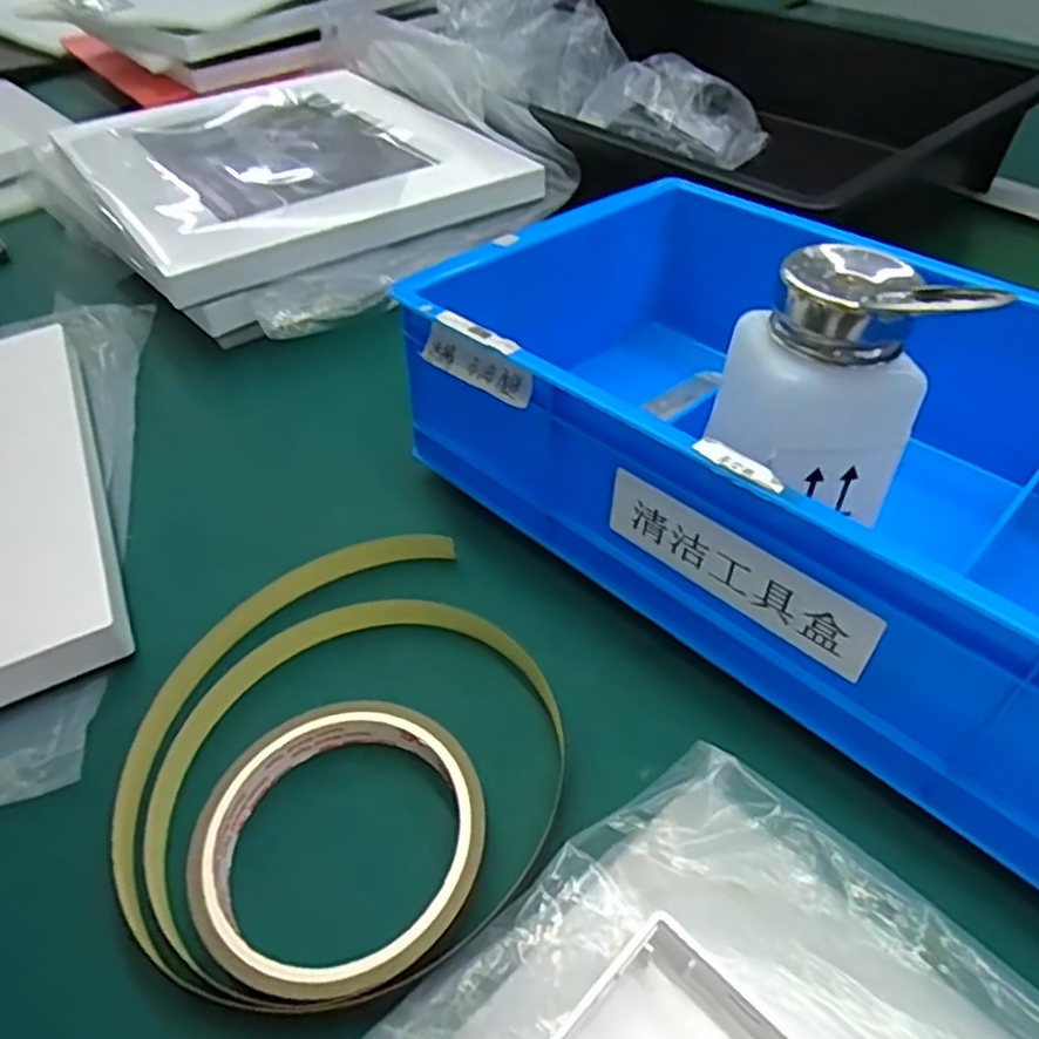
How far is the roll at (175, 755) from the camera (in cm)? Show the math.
Endpoints: (338, 549), (338, 1010)
Real size: about 15.9 cm
Size in the image = 1010 - 549 = 461 px
Focal length: about 770 px
Depth = focal length * real size / size in the image = 770 * 15.9 / 461 = 26.6 cm
